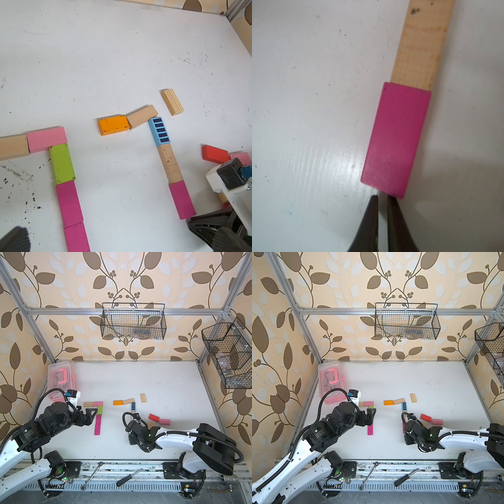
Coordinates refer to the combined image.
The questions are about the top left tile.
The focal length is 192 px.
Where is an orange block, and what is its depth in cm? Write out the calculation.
Pixel: (113, 125)
Opposite edges: (99, 128), (128, 121)
Apparent size = √((128 - 99)² + (128 - 121)²) = 30 px
Physical size ≈ 5.9 cm
Distance = focal length × physical size / apparent size = 192 × 5.9 / 30 = 37.8 cm
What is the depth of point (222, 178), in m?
0.288
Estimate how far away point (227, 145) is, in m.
0.467
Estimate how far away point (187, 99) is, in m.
0.488
